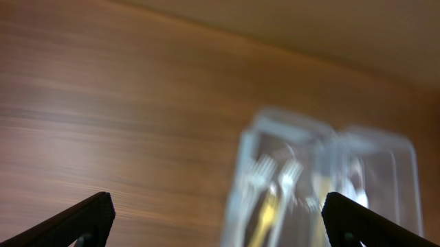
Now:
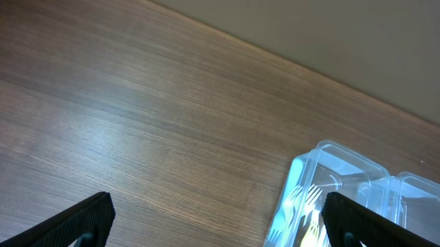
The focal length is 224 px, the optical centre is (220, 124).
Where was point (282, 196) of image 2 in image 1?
[235, 174]
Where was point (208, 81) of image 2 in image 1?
[141, 69]
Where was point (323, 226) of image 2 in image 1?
[282, 196]
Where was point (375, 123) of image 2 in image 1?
[322, 84]
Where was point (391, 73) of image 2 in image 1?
[326, 30]
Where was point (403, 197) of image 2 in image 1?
[356, 154]
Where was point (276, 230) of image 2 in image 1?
[234, 209]
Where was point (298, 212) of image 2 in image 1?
[254, 187]
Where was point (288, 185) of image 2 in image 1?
[241, 162]
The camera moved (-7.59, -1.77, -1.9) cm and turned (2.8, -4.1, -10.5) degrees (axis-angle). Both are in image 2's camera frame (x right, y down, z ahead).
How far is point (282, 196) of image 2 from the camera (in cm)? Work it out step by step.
In image 1: (235, 174)
Lens distortion: small
Corrected for the turn = (235, 174) rotated by (-2.8, 4.1, 10.5) degrees = (241, 189)
Shift in x = 241 - 282 = -41 px
Pixels from centre = 241 - 220 = 21 px
Depth = (focal length · move right - pixels from centre · move ahead) / shift = (224 · (-7.59) - 21 · (-1.9)) / (-41) = (-1700.16 - (-39.9)) / (-41) = -1660.26 / (-41) = 40.5 cm
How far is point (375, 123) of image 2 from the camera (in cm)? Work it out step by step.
In image 1: (322, 84)
Lens distortion: small
Corrected for the turn = (322, 84) rotated by (-2.8, 4.1, 10.5) degrees = (346, 115)
Shift in x = 346 - 375 = -29 px
Pixels from centre = 346 - 220 = 126 px
Depth = (focal length · move right - pixels from centre · move ahead) / shift = (224 · (-7.59) - 126 · (-1.9)) / (-29) = (-1700.16 - (-239.4)) / (-29) = -1460.76 / (-29) = 50.4 cm
